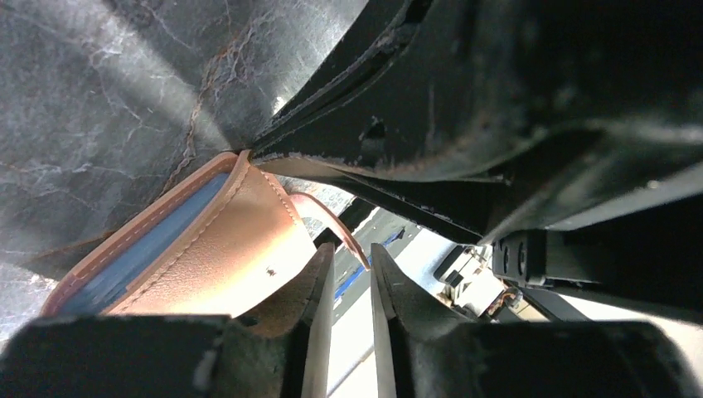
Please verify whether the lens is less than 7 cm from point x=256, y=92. No.
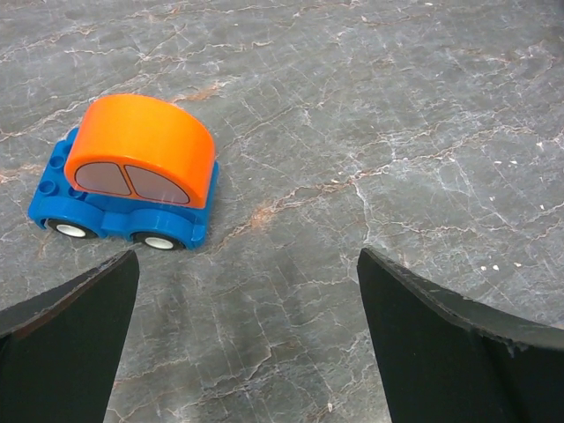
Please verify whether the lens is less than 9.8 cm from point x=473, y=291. No.
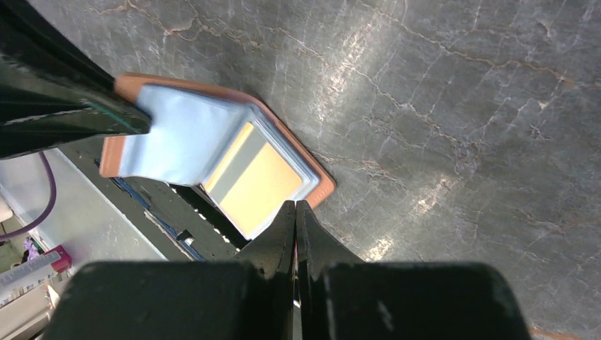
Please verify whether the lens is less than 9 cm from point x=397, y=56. No.
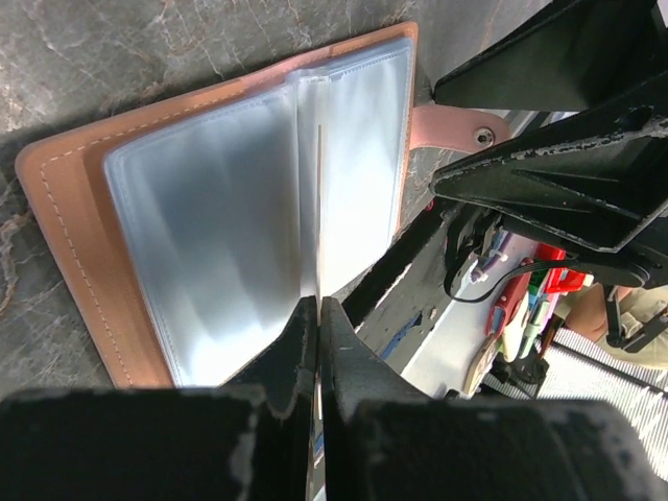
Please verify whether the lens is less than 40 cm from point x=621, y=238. Yes.
